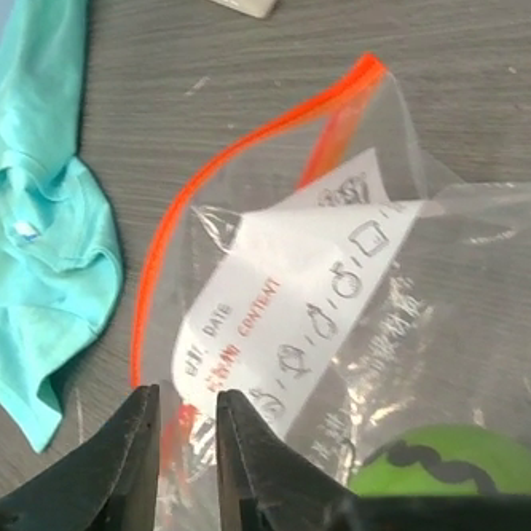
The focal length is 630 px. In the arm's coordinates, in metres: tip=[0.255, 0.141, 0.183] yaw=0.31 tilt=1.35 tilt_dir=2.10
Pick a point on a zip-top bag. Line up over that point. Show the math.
Zip-top bag: pixel (460, 268)
Spot straight below the gripper: (390, 454)
Offset right in the image ≈ 0.012 m
Offset up in the image ≈ 0.094 m
Image right, in the arm's axes = (cos(yaw), sin(yaw)) = (cos(0.31), sin(0.31)) = (0.952, 0.305)
Image up, in the arm's axes = (-sin(yaw), cos(yaw)) = (-0.305, 0.952)
Move = offset right · image right + offset up · image up = 0.012 · (0.952, 0.305) + 0.094 · (-0.305, 0.952) = (-0.017, 0.093) m
New position = tip + move = (0.255, 0.141) + (-0.017, 0.093) = (0.238, 0.234) m
Length of the move = √((-0.017)² + 0.093²) = 0.095 m
Lined up before moving (within 0.02 m)? 0.095 ≥ 0.02, so no
